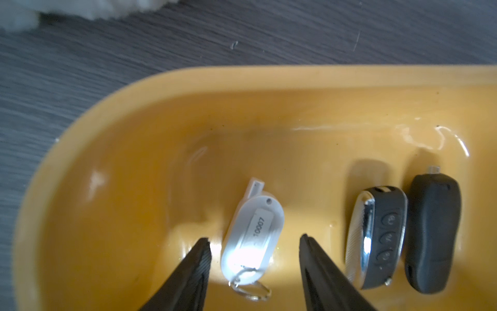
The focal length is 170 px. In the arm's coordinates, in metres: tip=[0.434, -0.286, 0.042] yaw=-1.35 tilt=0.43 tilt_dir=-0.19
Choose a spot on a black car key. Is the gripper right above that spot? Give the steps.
Black car key: at (433, 210)
Where the gripper would land: (252, 248)
Error right in the image ≈ 0.110 m
Error up in the image ≈ 0.015 m
Image right, in the arm's axes = (cos(yaw), sin(yaw)) = (cos(-1.35), sin(-1.35)) = (0.219, -0.976)
Image up, in the arm's axes = (-sin(yaw), cos(yaw)) = (0.976, 0.219)
Move = error right × image right + error up × image up = 0.110 × (0.219, -0.976) + 0.015 × (0.976, 0.219) = (0.039, -0.104) m
New position = tip + move = (0.434, -0.286) + (0.039, -0.104) = (0.473, -0.390) m
Length of the move = √(0.039² + (-0.104)²) = 0.111 m
Lined up (within 0.02 m)? 0.111 ≥ 0.02, so no
